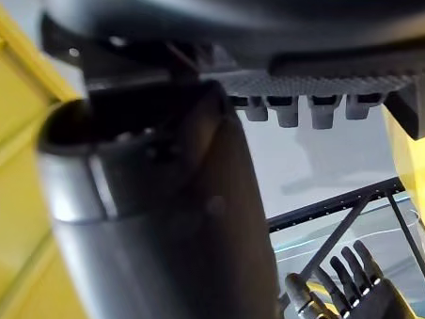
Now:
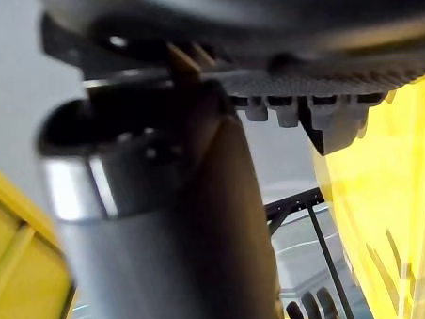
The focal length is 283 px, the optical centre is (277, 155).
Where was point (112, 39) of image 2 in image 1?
on the gripper
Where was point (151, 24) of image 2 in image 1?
on the gripper
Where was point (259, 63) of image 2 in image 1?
on the gripper
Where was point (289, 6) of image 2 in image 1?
on the gripper
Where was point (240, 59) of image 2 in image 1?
on the gripper
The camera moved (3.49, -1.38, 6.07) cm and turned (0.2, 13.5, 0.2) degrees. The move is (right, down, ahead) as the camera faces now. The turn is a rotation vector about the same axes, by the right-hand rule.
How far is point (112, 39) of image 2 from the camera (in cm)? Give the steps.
In image 1: it moves with the camera, so can't triangulate
Depth by eye ≈ 5.2 cm
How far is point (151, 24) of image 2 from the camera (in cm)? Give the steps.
In image 1: it moves with the camera, so can't triangulate
Depth by eye ≈ 4.9 cm
